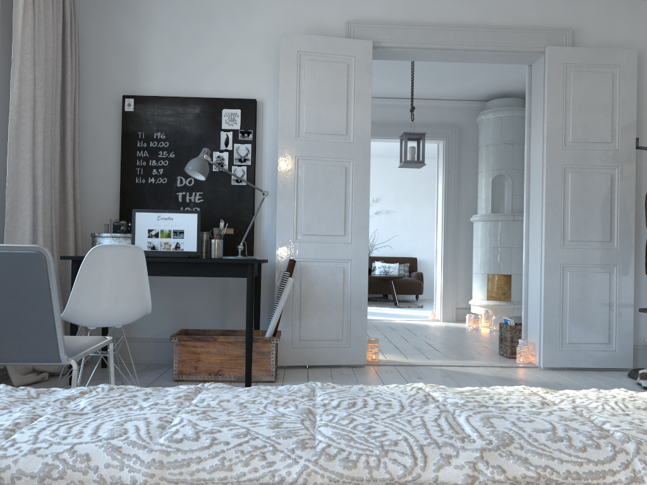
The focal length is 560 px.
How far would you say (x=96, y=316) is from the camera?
9.04 ft

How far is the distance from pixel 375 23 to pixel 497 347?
117 inches

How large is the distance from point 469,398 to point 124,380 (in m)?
3.18

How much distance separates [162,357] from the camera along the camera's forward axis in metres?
4.01

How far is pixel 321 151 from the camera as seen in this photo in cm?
395

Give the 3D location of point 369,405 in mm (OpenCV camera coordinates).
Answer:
(52, 171, 625)

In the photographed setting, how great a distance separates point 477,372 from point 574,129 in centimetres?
189

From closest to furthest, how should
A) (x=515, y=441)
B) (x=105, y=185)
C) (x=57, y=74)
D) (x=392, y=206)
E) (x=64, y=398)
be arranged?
1. (x=515, y=441)
2. (x=64, y=398)
3. (x=57, y=74)
4. (x=105, y=185)
5. (x=392, y=206)

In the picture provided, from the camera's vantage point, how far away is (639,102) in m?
4.17

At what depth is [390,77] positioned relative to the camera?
20.5 ft

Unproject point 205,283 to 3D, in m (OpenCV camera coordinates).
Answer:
(-0.86, 0.22, 4.05)

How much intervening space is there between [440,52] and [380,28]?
18.8 inches

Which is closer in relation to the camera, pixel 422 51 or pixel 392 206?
pixel 422 51

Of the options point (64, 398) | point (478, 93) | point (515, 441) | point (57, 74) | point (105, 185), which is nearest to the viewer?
point (515, 441)

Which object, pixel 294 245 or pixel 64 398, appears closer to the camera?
pixel 64 398

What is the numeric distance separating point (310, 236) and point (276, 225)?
0.25 m

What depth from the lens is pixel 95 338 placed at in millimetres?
2072

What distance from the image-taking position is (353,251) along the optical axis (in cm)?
399

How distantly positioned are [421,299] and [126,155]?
7.98 m

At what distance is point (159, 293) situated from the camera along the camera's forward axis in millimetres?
4035

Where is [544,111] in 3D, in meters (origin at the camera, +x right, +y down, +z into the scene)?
(1.61, -1.03, 4.08)

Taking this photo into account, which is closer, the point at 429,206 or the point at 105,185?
the point at 105,185

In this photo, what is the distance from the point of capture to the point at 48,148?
11.4 feet
